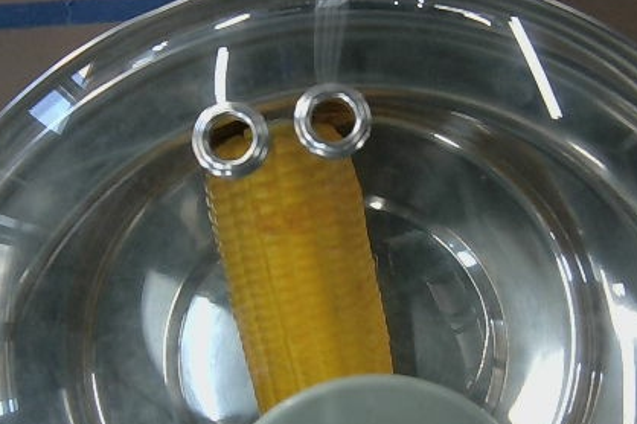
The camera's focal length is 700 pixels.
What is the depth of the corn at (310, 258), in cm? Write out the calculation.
Real span: about 4.9 cm
Endpoints: (226, 279), (371, 244)
Span in the image = sqrt((371 - 226)^2 + (279 - 244)^2) = 149 px
Distance = focal length * real span / span in the image = 700 * 4.9 / 149 = 23.0 cm
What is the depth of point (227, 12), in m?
0.172
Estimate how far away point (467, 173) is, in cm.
25.7
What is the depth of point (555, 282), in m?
0.263
